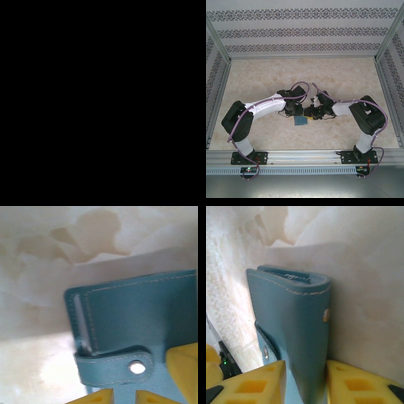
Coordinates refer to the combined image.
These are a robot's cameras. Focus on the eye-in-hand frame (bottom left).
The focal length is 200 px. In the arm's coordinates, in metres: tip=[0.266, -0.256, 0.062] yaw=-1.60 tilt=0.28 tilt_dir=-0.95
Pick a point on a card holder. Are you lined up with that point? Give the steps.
Card holder: at (136, 320)
Spot straight below the gripper: (114, 370)
Gap right in the picture ≈ 0.013 m
Gap up in the picture ≈ 0.031 m
Picture right, in the arm's axes = (cos(yaw), sin(yaw)) = (cos(-1.60), sin(-1.60)) = (-0.029, -1.000)
Picture up, in the arm's axes = (-sin(yaw), cos(yaw)) = (1.000, -0.029)
Move = gap right * picture right + gap up * picture up = 0.013 * (-0.029, -1.000) + 0.031 * (1.000, -0.029) = (0.031, -0.014) m
New position = tip + move = (0.266, -0.256) + (0.031, -0.014) = (0.297, -0.270) m
Length of the move = sqrt(0.031^2 + (-0.014)^2) = 0.034 m
Lined up (within 0.02 m)? 0.034 >= 0.02, so no
